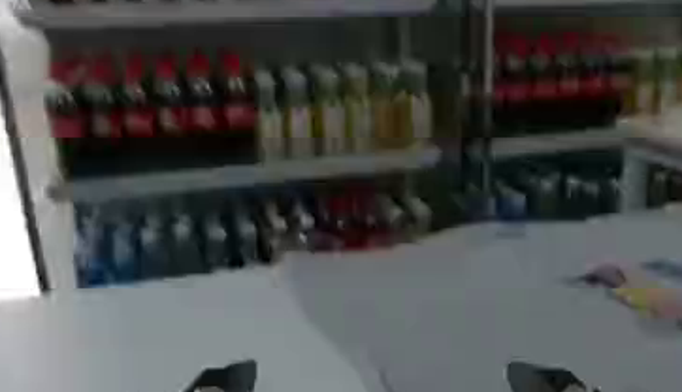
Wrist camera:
**Question:** Camera distance of the spot at pixel column 471, row 136?
**Answer:** about 142 cm

**Question:** Estimate depth: the spot at pixel column 496, row 127.
**Answer:** about 156 cm

**Question:** The spot at pixel column 360, row 336: less than 80 cm from camera? True or false?
**Answer:** true

**Question:** Roughly how far is the spot at pixel column 630, row 193 from the spot at pixel column 551, row 213 in the actual scene?
**Answer:** about 22 cm

**Question:** please estimate depth for the spot at pixel column 630, row 193
**Answer:** about 147 cm

